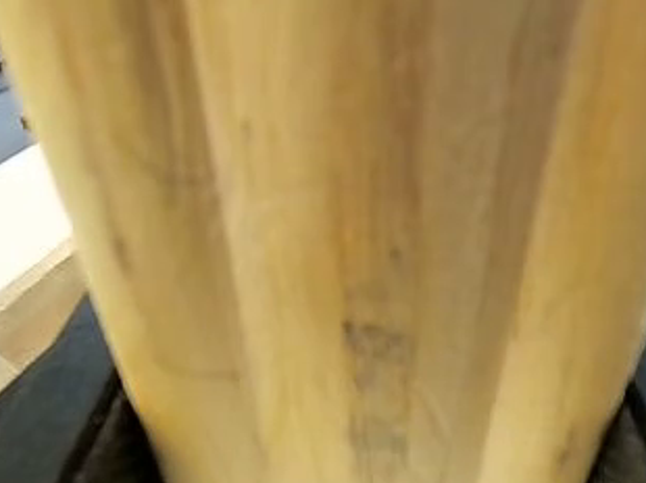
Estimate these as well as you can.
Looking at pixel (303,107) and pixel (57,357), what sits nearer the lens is pixel (303,107).
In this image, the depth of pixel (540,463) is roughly 6.2 cm.
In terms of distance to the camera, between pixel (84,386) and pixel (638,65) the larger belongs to pixel (84,386).
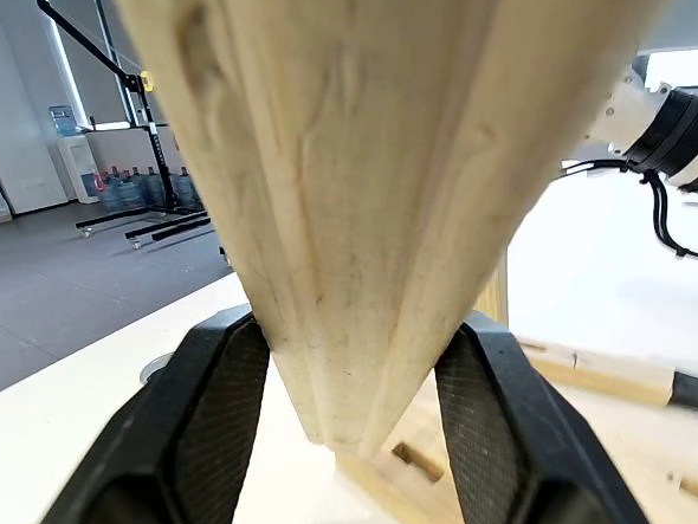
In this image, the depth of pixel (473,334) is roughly 7.0 cm.
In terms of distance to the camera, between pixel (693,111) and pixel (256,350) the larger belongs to pixel (693,111).
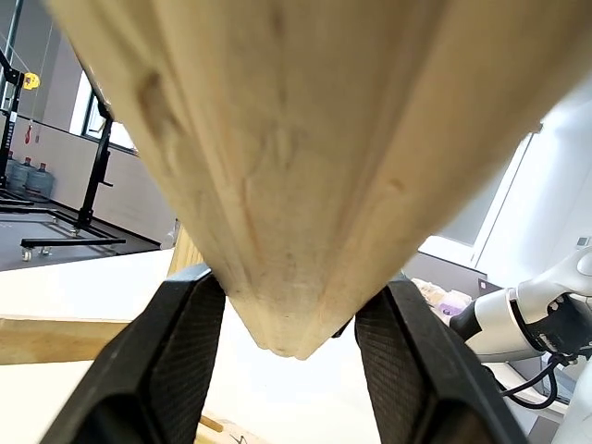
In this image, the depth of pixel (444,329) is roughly 6.1 cm.
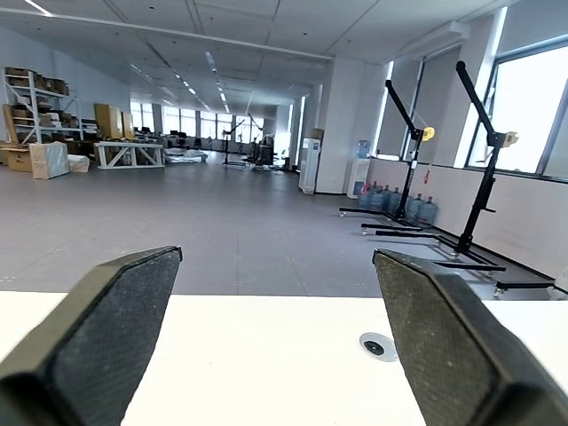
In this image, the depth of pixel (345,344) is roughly 37.5 cm.
